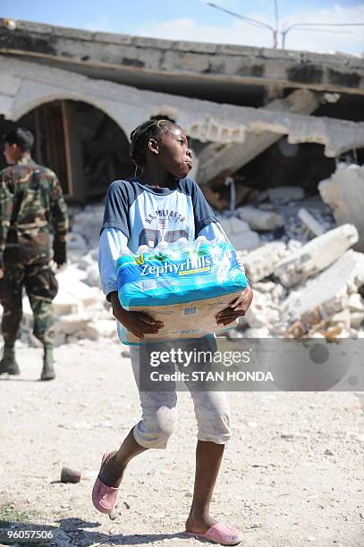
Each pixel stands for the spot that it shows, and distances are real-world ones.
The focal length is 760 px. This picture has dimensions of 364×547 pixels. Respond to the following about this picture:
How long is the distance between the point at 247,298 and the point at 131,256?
0.44 metres

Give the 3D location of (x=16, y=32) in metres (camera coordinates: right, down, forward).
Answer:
(-2.09, -3.04, 9.58)

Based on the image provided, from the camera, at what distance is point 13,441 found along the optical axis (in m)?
4.41

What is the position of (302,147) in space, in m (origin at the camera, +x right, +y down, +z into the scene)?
(2.00, -2.09, 12.60)

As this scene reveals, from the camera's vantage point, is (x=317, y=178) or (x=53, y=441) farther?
(x=317, y=178)

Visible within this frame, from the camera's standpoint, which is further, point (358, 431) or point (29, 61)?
point (29, 61)

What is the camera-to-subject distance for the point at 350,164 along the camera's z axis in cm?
880

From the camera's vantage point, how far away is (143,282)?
2525 mm

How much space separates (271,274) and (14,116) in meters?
4.16

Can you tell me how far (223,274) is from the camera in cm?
257

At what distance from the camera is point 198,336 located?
2828mm

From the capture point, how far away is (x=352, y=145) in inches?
370

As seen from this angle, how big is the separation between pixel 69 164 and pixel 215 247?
385 inches

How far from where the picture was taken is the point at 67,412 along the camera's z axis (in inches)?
199

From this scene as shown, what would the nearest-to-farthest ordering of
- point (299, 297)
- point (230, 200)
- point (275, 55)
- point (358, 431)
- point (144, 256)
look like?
1. point (144, 256)
2. point (358, 431)
3. point (299, 297)
4. point (275, 55)
5. point (230, 200)

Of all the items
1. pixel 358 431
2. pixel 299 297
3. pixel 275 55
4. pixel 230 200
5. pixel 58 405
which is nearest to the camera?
pixel 358 431

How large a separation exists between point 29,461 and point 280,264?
472 centimetres

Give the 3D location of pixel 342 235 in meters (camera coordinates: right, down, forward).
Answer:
(1.72, -0.41, 8.10)

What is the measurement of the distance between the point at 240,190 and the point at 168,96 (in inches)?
74.2

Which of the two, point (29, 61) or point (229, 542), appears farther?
point (29, 61)

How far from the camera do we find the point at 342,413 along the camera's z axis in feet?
15.7

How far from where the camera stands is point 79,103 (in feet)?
43.8

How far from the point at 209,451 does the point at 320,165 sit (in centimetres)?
1022
